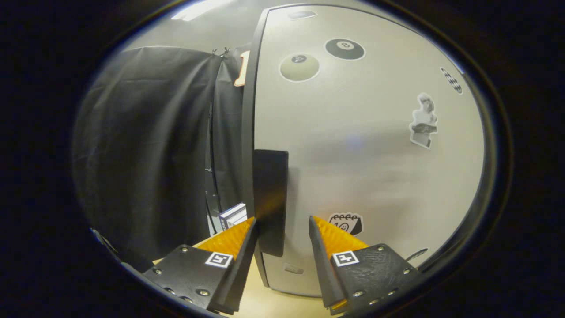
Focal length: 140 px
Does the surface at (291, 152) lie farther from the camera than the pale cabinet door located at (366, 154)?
yes
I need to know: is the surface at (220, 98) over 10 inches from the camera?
yes
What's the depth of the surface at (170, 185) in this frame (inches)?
19.3 inches
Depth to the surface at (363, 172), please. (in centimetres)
11.0 centimetres
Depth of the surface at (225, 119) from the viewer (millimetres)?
794 millimetres
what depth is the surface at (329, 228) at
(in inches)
4.3 inches
